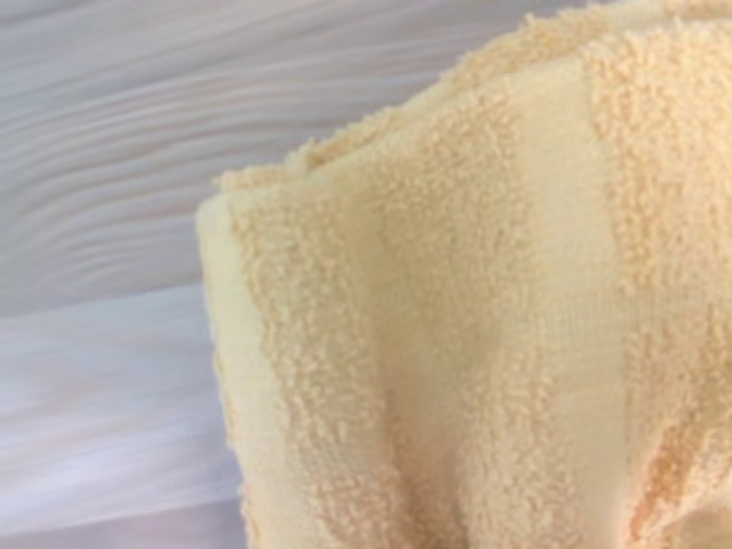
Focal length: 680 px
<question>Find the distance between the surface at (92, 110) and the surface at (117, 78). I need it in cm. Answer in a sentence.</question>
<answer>The estimated distance from the surface at (117, 78) to the surface at (92, 110) is 1.0cm.</answer>
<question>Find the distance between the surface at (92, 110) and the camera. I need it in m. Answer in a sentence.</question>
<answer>From where the picture was taken, the surface at (92, 110) is about 0.170m away.</answer>
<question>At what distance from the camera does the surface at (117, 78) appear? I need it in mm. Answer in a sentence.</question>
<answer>The camera is separated from the surface at (117, 78) by 170mm.</answer>
